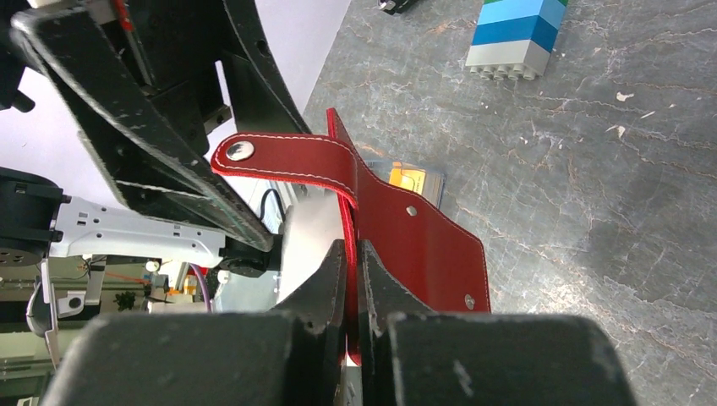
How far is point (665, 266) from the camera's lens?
0.227 m

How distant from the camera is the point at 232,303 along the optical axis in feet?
3.008

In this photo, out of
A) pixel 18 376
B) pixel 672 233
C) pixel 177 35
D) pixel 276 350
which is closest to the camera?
pixel 276 350

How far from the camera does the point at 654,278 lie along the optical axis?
0.230 meters

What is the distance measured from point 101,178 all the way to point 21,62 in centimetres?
57.5

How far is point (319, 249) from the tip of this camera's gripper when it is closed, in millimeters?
50

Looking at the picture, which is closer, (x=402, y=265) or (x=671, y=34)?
(x=402, y=265)

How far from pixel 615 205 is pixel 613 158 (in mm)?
34

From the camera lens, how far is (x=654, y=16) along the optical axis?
25.0cm

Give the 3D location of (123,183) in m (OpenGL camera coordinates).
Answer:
(-0.115, 0.010, -0.178)

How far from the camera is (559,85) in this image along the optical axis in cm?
29.9

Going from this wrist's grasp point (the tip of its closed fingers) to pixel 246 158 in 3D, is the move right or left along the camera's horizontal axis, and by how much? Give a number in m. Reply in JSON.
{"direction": "left", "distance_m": 0.036}

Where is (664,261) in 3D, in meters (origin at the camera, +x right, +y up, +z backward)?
(0.193, -0.036, -0.227)

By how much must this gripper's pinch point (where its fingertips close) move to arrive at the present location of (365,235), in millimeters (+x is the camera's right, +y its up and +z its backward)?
(5, 4, -7)

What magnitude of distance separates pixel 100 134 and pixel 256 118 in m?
0.078

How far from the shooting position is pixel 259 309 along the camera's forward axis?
0.762 m

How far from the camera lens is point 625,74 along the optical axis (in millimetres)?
260

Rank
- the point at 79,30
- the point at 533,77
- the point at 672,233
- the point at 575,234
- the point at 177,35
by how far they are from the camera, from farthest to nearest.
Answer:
the point at 533,77
the point at 575,234
the point at 672,233
the point at 177,35
the point at 79,30

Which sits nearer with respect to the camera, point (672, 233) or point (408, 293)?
point (408, 293)

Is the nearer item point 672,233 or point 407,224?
point 407,224

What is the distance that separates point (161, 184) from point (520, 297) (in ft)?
0.909

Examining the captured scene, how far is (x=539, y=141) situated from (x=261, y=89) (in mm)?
234

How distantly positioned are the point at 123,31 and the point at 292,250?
0.425 feet

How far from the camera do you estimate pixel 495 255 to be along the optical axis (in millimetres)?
328

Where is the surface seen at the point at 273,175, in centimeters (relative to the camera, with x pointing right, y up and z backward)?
(-2.7, 1.0, -12.1)

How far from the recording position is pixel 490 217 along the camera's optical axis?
13.25 inches

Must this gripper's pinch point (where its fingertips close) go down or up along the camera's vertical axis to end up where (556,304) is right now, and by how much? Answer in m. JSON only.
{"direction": "down", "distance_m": 0.060}
